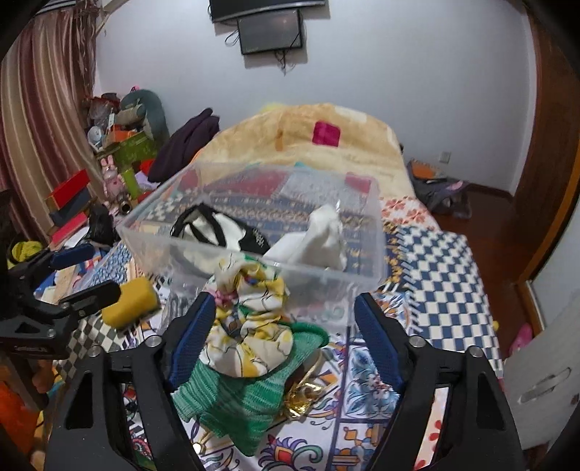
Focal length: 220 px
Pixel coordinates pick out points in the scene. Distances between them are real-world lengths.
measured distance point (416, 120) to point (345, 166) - 114.6 cm.
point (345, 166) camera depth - 57.2 cm.
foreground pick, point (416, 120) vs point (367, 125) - Point (367, 125).
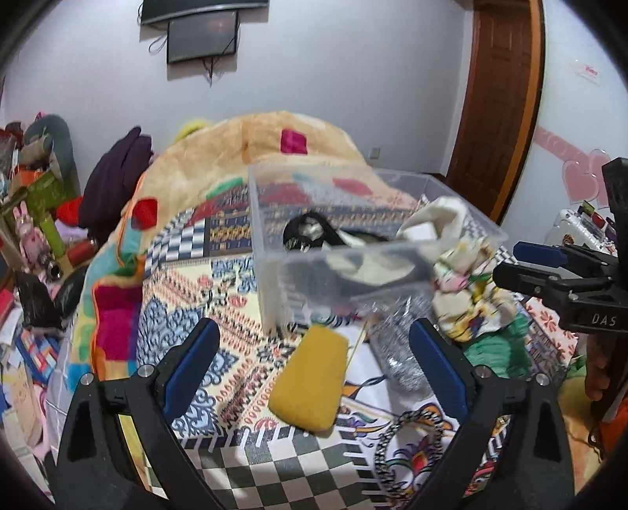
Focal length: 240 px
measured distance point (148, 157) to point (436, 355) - 90.2 cm.
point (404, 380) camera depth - 13.9 cm.
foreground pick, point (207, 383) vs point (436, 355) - Point (436, 355).
